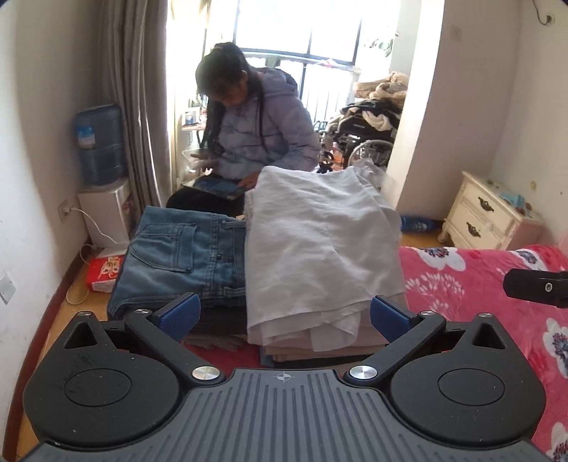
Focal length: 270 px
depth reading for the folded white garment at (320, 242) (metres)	0.32
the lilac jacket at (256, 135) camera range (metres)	0.94
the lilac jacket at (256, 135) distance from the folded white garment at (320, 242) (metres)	0.74
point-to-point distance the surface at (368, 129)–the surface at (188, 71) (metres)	1.37
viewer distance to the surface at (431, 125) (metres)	1.34
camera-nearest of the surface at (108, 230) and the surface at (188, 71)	surface at (108, 230)
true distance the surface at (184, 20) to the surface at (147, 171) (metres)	1.02
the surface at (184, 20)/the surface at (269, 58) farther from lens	surface at (269, 58)
